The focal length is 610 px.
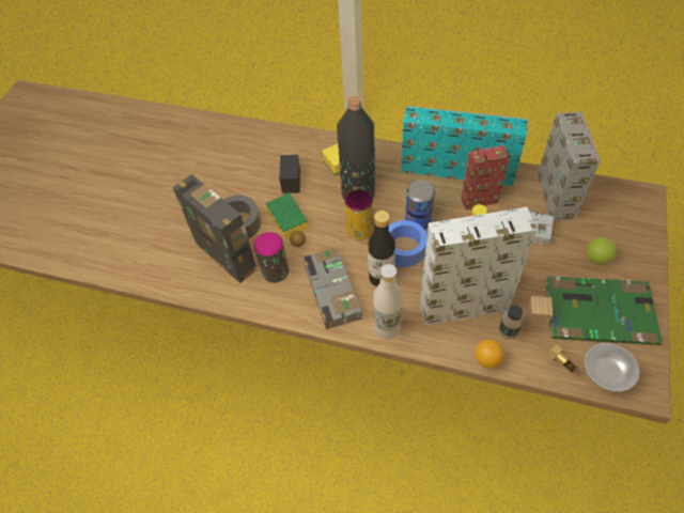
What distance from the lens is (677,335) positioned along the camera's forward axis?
222.5 cm

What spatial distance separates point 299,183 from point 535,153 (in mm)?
1559

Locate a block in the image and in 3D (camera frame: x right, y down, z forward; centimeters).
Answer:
(539, 311), at (42.3, 11.8, 130.3)

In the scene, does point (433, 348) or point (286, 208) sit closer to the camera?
point (433, 348)

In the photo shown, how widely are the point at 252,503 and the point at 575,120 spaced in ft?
4.902

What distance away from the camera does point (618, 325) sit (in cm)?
132.1

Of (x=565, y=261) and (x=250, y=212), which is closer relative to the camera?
(x=565, y=261)

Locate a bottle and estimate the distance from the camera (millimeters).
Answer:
(387,305), 1224 millimeters

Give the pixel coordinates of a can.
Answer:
[359, 214]

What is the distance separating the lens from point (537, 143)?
2.801 metres

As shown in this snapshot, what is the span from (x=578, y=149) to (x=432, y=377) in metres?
1.082

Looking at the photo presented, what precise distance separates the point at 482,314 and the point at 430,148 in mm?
444

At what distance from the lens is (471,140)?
1.475 m

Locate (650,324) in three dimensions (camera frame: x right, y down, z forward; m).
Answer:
(0.668, 0.147, 1.319)

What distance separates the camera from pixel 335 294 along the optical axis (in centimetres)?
137.4

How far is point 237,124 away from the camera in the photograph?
175.7 centimetres

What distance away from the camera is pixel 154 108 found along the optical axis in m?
1.814

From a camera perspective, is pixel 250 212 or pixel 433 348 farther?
pixel 250 212

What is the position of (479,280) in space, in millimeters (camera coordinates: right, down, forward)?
(279, 49, 1235)

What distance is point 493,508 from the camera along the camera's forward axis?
191.9 cm
